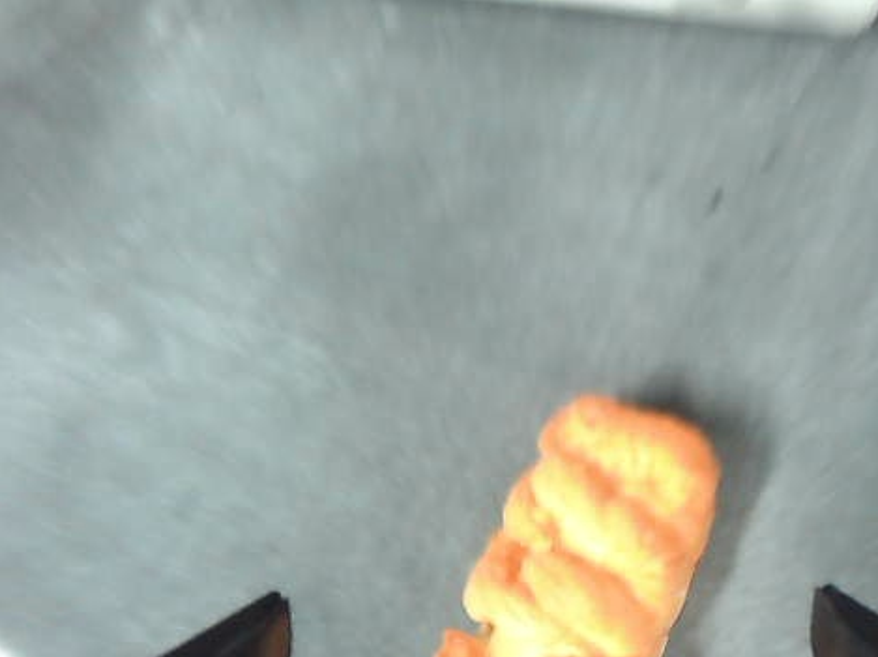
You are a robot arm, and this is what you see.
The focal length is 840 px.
How far in front of the end effector tip, along its axis, is the bread?
[A] 1.2in
[B] 6.2in
[C] 3.6in
[D] 2.1in
=> C
